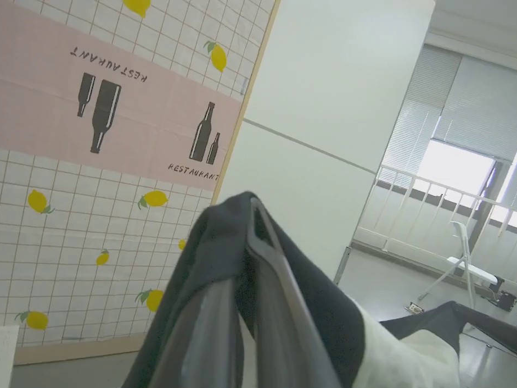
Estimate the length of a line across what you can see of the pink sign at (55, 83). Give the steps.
Physical size ≈ 29.4 cm
Opposite edges: (41, 155), (67, 26)
Apparent size = √((67 − 41)² + (155 − 26)²) = 132 px
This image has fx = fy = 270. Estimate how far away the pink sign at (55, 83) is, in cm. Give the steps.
Depth = focal length × physical size / apparent size = 270 × 29.4 / 132 = 60.1 cm
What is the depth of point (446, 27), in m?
3.07
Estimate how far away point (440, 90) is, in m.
3.29
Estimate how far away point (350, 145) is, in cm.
153.5
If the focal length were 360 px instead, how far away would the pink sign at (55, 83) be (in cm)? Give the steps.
Depth = focal length × physical size / apparent size = 360 × 29.4 / 132 = 80.2 cm
